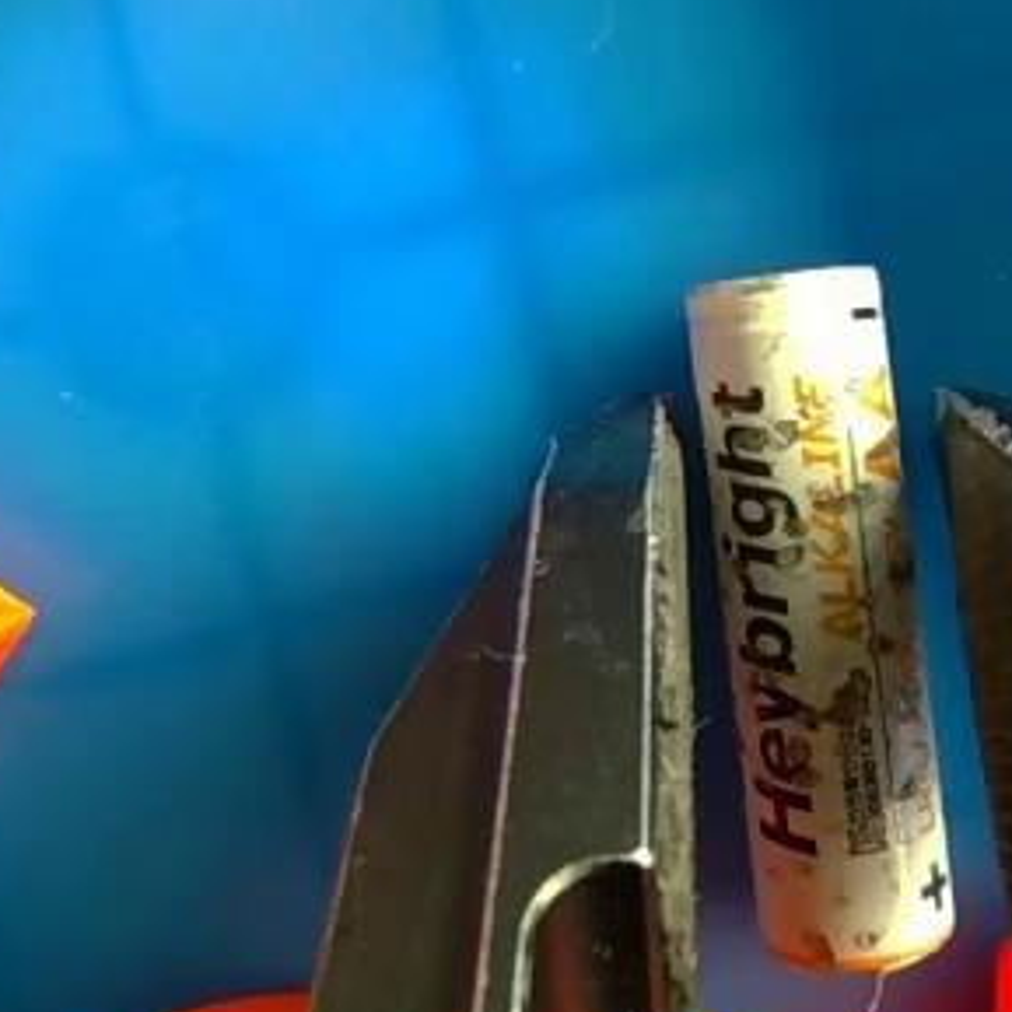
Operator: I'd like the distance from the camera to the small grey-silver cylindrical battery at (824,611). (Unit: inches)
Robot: Around 3.6in.
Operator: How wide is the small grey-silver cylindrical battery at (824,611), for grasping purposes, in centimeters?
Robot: Around 1.3cm across.
